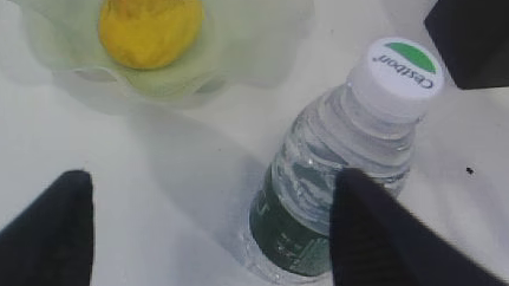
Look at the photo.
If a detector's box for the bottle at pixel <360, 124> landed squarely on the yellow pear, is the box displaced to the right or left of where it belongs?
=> left
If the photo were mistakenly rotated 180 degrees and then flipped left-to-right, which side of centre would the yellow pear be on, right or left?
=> left
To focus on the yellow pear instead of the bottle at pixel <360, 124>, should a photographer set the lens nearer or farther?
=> farther
